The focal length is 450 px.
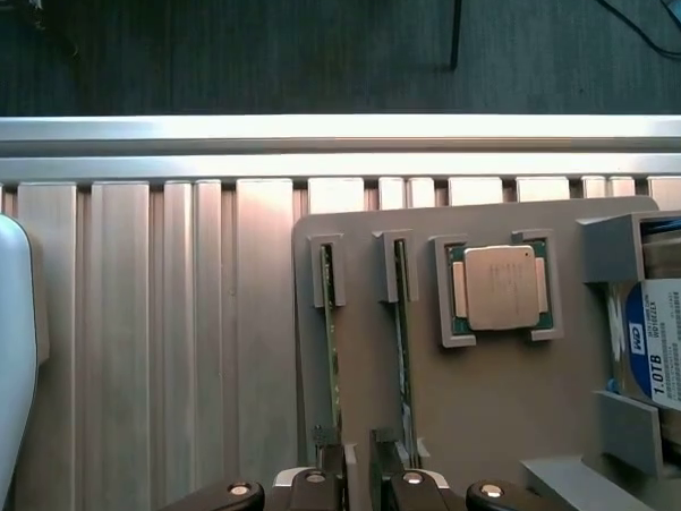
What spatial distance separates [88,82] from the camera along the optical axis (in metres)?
1.088

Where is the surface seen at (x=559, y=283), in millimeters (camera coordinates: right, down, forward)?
(122, 16, 248)

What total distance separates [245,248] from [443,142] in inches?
5.07

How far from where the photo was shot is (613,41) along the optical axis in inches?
48.28

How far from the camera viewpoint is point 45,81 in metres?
1.079

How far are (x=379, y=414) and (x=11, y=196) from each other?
23.5 centimetres

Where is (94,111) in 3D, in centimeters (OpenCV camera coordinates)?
(-60.1, -35.2, 108.2)

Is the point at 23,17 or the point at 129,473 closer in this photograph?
the point at 129,473

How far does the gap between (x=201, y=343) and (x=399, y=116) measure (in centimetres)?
17.0

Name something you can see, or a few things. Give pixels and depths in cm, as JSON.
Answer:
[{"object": "hard drive", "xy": [666, 347], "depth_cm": 20.3}, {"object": "grey holder tray", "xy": [483, 426], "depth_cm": 23.8}, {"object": "ram", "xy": [332, 342], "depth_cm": 22.0}, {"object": "processor", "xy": [500, 286], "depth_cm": 23.1}]

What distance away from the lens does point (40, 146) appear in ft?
0.805

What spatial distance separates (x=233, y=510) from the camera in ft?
0.301

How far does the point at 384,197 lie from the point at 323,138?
0.048 m

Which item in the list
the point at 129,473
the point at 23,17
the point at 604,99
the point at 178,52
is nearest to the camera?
the point at 129,473

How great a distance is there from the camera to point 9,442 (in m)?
0.196

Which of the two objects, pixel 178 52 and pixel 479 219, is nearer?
pixel 479 219

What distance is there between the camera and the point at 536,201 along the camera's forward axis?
253mm

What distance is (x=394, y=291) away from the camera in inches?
8.66
